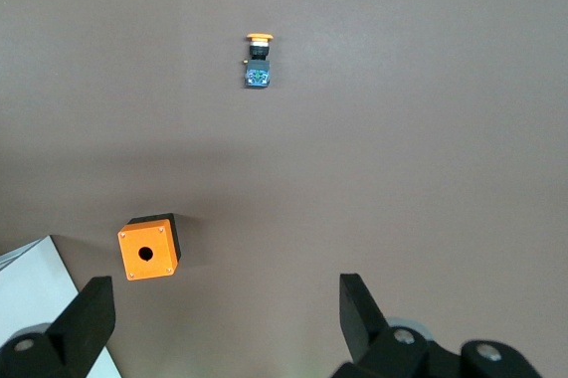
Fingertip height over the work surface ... 449 mm
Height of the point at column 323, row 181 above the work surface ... 0 mm
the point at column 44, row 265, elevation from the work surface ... 54 mm
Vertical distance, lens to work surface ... 602 mm
